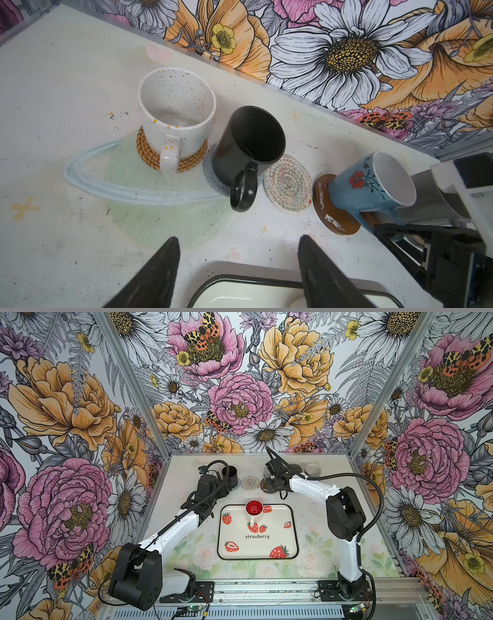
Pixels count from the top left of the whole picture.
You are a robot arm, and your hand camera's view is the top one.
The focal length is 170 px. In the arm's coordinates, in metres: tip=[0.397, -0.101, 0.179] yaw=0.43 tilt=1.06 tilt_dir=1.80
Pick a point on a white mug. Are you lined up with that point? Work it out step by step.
White mug: at (177, 106)
Where the gripper would land if it went straight down: (195, 258)
Error right in the picture ≈ -0.058 m
Error up in the picture ≈ 0.195 m
Picture right, in the arm's axes = (cos(yaw), sin(yaw)) = (cos(0.43), sin(0.43)) = (0.909, 0.417)
Picture up, in the arm's axes = (-sin(yaw), cos(yaw)) = (-0.417, 0.909)
Move = error right * picture right + error up * picture up = -0.058 * (0.909, 0.417) + 0.195 * (-0.417, 0.909) = (-0.134, 0.153) m
Target = tip + move = (0.397, -0.101) + (-0.134, 0.153) = (0.263, 0.052) m
Length of the move = sqrt((-0.134)^2 + 0.153^2) = 0.203 m
Lined up (within 0.02 m)? 0.203 >= 0.02, so no
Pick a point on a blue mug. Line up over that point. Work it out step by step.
Blue mug: at (370, 184)
Where the gripper would land if it went straight down: (195, 258)
Error right in the picture ≈ 0.227 m
Error up in the picture ≈ 0.084 m
Picture right, in the arm's axes = (cos(yaw), sin(yaw)) = (cos(0.43), sin(0.43)) = (0.909, 0.417)
Picture up, in the arm's axes = (-sin(yaw), cos(yaw)) = (-0.417, 0.909)
Move = error right * picture right + error up * picture up = 0.227 * (0.909, 0.417) + 0.084 * (-0.417, 0.909) = (0.171, 0.171) m
Target = tip + move = (0.397, -0.101) + (0.171, 0.171) = (0.568, 0.070) m
Length of the move = sqrt(0.171^2 + 0.171^2) = 0.242 m
Lined up before moving (within 0.02 m)? 0.242 >= 0.02, so no
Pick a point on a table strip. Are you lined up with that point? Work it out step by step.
Table strip: at (266, 232)
Where the gripper would land if it went straight down: (195, 258)
Error right in the picture ≈ 0.106 m
Error up in the picture ≈ 0.033 m
Picture right, in the arm's axes = (cos(yaw), sin(yaw)) = (cos(0.43), sin(0.43)) = (0.909, 0.417)
Picture up, in the arm's axes = (-sin(yaw), cos(yaw)) = (-0.417, 0.909)
Move = error right * picture right + error up * picture up = 0.106 * (0.909, 0.417) + 0.033 * (-0.417, 0.909) = (0.083, 0.074) m
Target = tip + move = (0.397, -0.101) + (0.083, 0.074) = (0.480, -0.027) m
Length of the move = sqrt(0.083^2 + 0.074^2) = 0.111 m
Lined up (within 0.02 m)? 0.111 >= 0.02, so no
